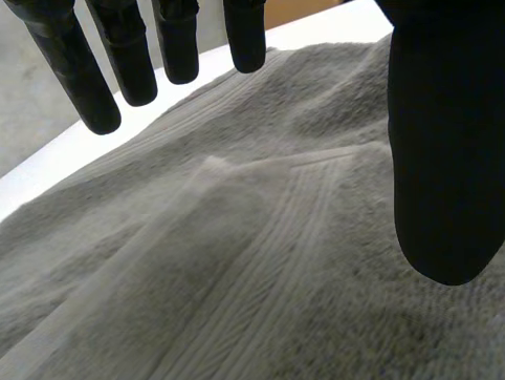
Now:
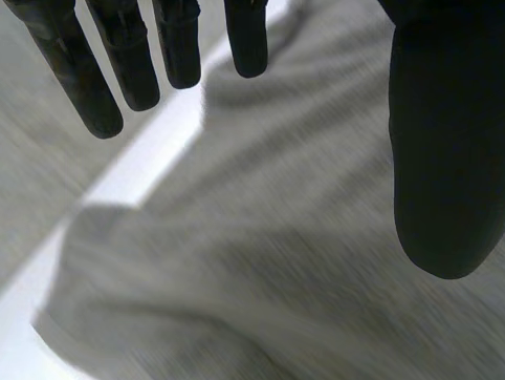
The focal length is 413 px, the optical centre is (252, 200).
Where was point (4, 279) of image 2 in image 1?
out of view
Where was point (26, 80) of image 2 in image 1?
out of view
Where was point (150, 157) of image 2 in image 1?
out of view
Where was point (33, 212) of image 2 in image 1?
out of view
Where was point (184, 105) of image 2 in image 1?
out of view
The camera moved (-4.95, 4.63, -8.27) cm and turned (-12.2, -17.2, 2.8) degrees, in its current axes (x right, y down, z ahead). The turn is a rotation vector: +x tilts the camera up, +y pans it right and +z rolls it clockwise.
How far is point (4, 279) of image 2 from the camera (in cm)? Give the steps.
Same point in image 1: out of view, so can't triangulate
Estimated depth ≈ 57.8 cm
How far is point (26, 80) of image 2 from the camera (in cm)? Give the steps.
Same point in image 1: out of view, so can't triangulate
Estimated depth ≈ 59.8 cm
